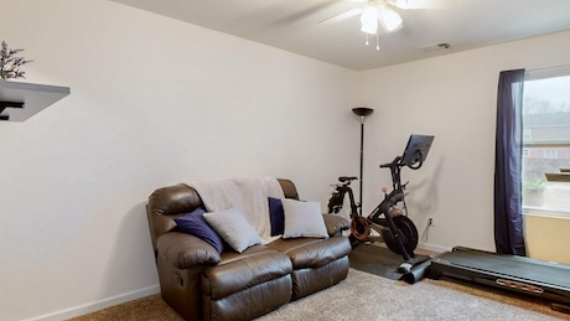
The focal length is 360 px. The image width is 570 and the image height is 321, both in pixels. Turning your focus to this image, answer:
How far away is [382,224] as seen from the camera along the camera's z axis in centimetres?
408

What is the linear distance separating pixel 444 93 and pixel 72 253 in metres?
4.16

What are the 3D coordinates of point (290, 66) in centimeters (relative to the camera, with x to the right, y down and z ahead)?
(9, -117, 447)

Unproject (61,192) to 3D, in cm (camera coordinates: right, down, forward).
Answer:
(-166, 24, 293)

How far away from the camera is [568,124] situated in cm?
339

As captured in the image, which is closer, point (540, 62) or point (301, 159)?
point (540, 62)

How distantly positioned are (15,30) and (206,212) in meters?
1.88

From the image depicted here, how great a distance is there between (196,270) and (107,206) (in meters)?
1.07

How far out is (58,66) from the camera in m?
2.90

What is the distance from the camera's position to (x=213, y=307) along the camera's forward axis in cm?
251

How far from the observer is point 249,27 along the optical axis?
3.63m

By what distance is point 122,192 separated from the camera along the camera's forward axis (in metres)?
3.21

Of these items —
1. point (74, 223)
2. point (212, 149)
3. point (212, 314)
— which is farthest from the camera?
point (212, 149)

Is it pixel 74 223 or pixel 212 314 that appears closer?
pixel 212 314

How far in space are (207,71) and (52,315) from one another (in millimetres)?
2382

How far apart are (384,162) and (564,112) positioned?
2250 mm

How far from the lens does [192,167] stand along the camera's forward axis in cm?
362

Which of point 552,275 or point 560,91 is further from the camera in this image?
point 560,91

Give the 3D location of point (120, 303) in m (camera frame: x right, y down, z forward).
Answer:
(-1.34, 1.18, 3.19)

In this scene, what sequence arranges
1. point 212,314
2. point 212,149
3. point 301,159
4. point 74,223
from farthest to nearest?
point 301,159
point 212,149
point 74,223
point 212,314

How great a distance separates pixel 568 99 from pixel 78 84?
4.53m

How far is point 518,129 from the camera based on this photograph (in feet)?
11.9

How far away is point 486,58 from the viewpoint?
154 inches
